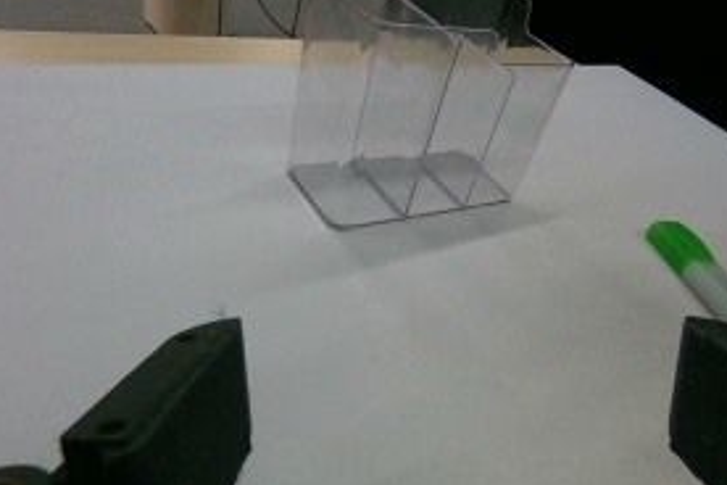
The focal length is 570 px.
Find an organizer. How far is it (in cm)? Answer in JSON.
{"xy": [430, 88], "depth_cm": 25.0}
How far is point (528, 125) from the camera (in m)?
0.307
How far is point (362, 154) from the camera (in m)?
0.256
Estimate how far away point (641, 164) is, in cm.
45.1
